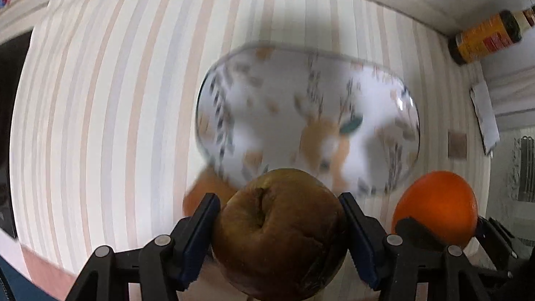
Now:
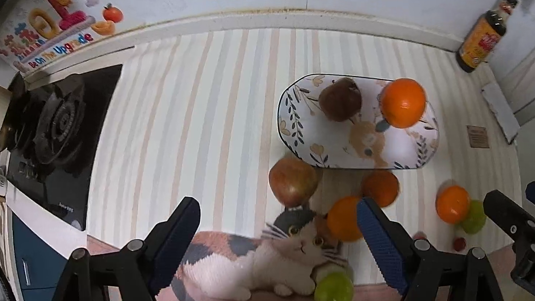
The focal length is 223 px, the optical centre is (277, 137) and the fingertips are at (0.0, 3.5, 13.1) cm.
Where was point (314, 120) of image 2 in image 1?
[252, 115]
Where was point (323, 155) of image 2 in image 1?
[261, 167]
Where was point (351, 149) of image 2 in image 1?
[301, 158]
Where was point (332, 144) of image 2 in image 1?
[275, 149]
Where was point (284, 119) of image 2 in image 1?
[207, 115]
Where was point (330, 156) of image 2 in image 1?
[270, 168]
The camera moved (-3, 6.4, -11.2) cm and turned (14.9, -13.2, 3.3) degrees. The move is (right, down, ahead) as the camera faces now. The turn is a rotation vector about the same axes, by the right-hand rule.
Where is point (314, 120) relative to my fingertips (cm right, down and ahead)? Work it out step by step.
Same point in image 1: (252, 115)
Lens distortion: small
Corrected for the turn = (252, 115) rotated by (-14.9, 13.2, -3.3) degrees = (304, 174)
Shift in y = 174 - 120 = 54 px
Pixels from centre = 174 - 137 = 37 px
Depth = (focal length × move down - pixels from centre × move ahead) / shift = (223 × 6.4 - 37 × (-11.2)) / 54 = (1427.2 - (-414.4)) / 54 = 1841.6 / 54 = 34.1 cm
Right of the camera = (x - centre x) × depth / focal length = (314 - 277) × 34.1 / 223 = 5.7 cm
Down from the camera = (y - centre y) × depth / focal length = (120 - 137) × 34.1 / 223 = -2.6 cm
From the fingertips = (right, down, depth) - fingertips = (5.7, -2.6, 34.1) - (0.0, 3.5, 13.1) = (5.7, -6.1, 21.0) cm
Would closing now pinch that exact spot? no
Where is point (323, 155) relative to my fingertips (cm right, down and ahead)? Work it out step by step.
Same point in image 1: (261, 167)
Lens distortion: small
Corrected for the turn = (261, 167) rotated by (-14.9, 13.2, -3.3) degrees = (317, 230)
Shift in y = 230 - 155 = 75 px
Pixels from centre = 230 - 137 = 93 px
Depth = (focal length × move down - pixels from centre × move ahead) / shift = (223 × 6.4 - 93 × (-11.2)) / 75 = (1427.2 - (-1041.6)) / 75 = 2468.8 / 75 = 32.9 cm
Right of the camera = (x - centre x) × depth / focal length = (323 - 277) × 32.9 / 223 = 6.8 cm
Down from the camera = (y - centre y) × depth / focal length = (155 - 137) × 32.9 / 223 = 2.7 cm
From the fingertips = (right, down, depth) - fingertips = (6.8, 2.7, 32.9) - (0.0, 3.5, 13.1) = (6.8, -0.8, 19.8) cm
Would closing now pinch that exact spot? no
